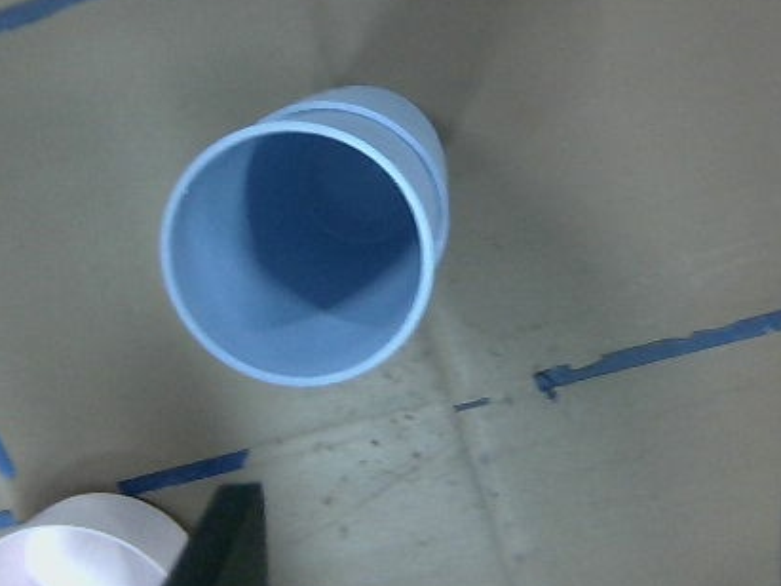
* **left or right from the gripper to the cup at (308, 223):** Left.
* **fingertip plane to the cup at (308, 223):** 8.5in.
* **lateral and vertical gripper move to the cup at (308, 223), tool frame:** 2.9in to the left; 0.9in up.
